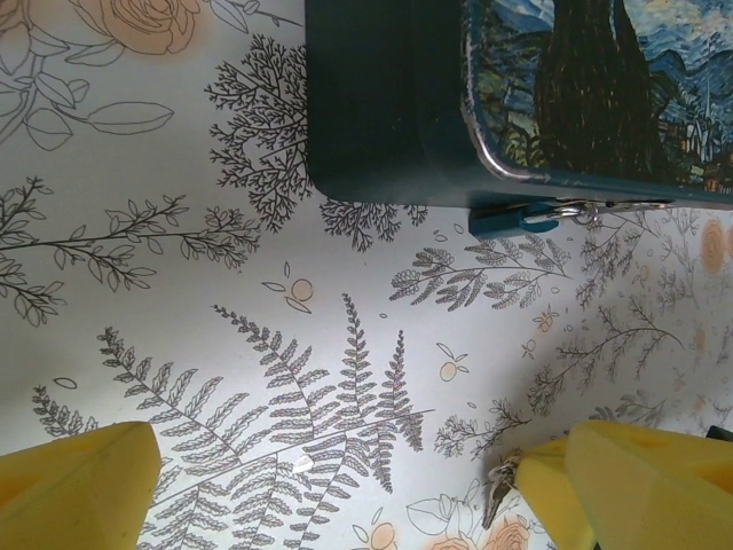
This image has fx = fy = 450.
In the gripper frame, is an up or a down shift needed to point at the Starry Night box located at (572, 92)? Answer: up
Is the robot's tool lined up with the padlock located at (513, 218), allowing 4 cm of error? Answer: nope
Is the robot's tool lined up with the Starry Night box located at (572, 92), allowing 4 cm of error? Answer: nope
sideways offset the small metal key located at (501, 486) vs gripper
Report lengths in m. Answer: right by 0.058 m
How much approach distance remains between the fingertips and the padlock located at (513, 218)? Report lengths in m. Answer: 0.088 m
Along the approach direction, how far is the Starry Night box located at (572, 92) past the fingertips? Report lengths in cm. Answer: 3.6 cm
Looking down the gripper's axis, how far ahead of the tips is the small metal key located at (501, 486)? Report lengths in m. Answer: 0.071 m
